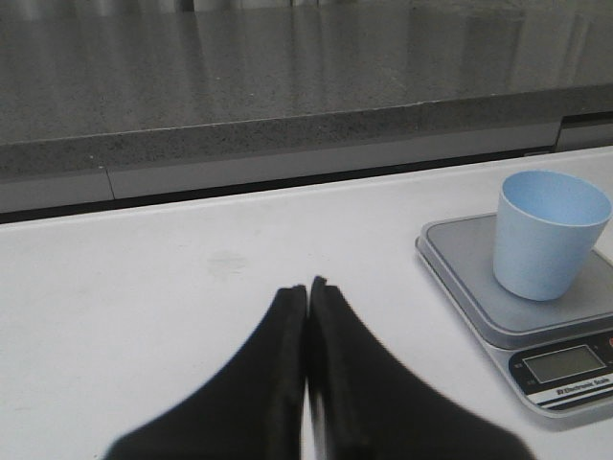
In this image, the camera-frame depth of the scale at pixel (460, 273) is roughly 40.0 cm.
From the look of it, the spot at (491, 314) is 36.1 cm from the camera.
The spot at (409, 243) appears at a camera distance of 49.6 cm.
